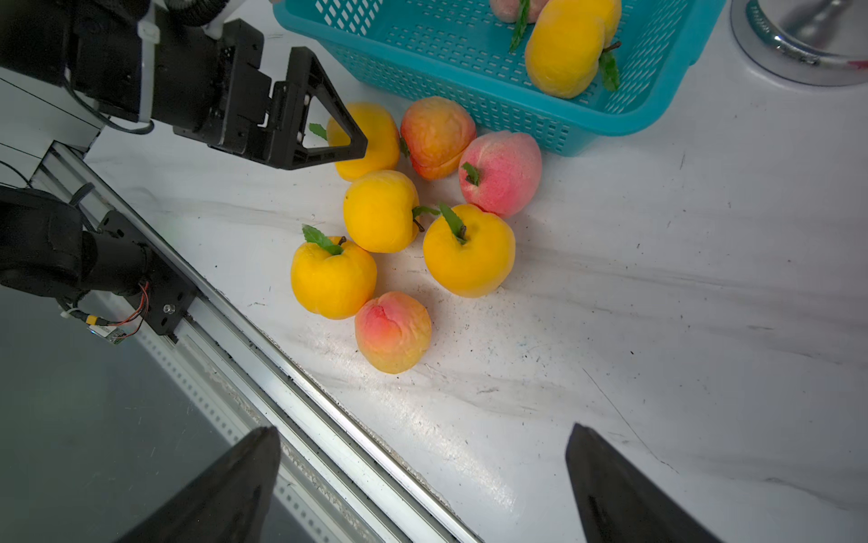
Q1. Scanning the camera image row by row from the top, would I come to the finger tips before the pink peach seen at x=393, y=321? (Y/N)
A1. N.

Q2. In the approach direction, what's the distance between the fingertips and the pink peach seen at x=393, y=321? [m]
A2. 0.144

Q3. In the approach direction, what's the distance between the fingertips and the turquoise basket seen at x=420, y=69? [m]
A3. 0.224

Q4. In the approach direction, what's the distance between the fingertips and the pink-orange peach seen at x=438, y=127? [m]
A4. 0.240

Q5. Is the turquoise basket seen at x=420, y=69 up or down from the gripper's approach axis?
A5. up

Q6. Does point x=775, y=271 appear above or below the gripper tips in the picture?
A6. Above.

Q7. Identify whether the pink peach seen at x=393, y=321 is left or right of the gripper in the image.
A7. left

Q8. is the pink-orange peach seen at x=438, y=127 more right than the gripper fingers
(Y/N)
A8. Y.

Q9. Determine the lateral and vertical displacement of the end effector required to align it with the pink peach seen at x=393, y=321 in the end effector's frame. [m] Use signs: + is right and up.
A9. (-0.026, -0.058)

